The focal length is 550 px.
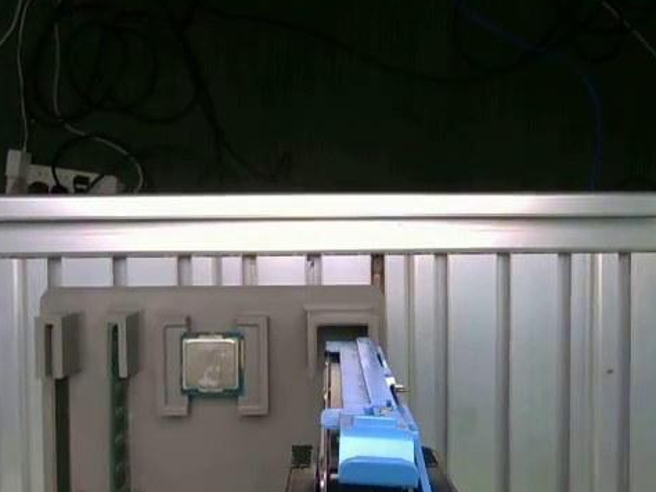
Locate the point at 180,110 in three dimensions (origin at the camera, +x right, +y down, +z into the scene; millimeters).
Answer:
(-313, -288, 1173)

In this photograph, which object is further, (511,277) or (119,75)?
(119,75)

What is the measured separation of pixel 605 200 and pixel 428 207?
114 millimetres

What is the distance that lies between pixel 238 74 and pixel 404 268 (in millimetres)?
942

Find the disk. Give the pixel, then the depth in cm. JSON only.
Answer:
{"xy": [364, 384], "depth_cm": 18.4}

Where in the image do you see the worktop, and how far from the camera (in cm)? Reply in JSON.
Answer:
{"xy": [586, 379], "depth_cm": 34.5}

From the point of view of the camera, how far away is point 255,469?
330mm

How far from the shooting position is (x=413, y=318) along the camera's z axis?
0.343 metres

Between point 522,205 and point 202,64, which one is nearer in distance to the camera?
point 522,205

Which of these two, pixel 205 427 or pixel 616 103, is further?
pixel 616 103

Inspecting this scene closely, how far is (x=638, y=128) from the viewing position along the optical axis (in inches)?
46.82

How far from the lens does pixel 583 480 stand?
0.345m

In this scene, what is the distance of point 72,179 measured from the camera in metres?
1.152

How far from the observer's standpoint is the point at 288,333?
0.332 meters

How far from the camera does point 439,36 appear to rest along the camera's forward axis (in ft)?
3.867

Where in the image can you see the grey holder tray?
(283,462)

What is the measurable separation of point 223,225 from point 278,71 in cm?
90.7

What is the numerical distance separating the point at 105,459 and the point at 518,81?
1.135m

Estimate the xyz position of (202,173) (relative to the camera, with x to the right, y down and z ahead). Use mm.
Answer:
(-266, -152, 1173)

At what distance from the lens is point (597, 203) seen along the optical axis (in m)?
0.345
